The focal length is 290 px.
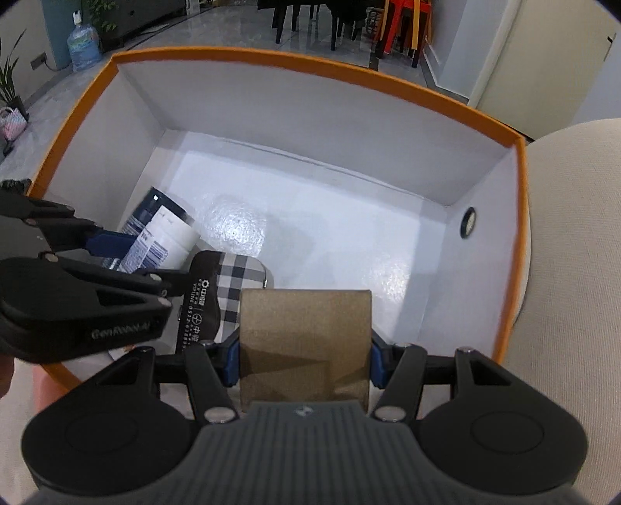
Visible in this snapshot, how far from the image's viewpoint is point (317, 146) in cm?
21.4

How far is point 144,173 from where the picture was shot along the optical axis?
250 millimetres

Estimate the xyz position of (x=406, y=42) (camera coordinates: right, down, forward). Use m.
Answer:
(0.692, -1.501, 1.505)

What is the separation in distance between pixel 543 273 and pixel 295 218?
0.844 feet

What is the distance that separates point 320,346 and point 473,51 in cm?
167.9

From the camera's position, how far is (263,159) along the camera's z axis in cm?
24.8

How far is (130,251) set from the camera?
7.03 inches

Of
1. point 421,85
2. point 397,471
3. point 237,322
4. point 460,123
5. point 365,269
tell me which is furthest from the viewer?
point 421,85

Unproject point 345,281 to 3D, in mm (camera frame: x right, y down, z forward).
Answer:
(30, 16, 226)

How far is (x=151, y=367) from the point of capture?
0.072m

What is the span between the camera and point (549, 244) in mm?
227

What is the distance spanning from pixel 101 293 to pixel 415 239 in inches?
8.90

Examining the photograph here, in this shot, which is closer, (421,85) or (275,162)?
(275,162)

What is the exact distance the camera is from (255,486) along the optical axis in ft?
0.118

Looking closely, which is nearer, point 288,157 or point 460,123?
point 460,123

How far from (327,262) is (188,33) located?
2.653 metres

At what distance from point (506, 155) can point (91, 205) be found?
308 mm

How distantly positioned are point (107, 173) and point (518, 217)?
29.6 centimetres

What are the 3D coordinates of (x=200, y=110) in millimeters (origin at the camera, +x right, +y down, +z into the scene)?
(-89, -125, 209)

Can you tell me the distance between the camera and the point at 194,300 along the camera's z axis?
206mm

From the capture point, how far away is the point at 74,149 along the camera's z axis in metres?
0.158

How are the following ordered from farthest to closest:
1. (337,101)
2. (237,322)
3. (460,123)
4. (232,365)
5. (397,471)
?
(237,322)
(337,101)
(460,123)
(232,365)
(397,471)

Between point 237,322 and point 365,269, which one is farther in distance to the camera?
point 365,269
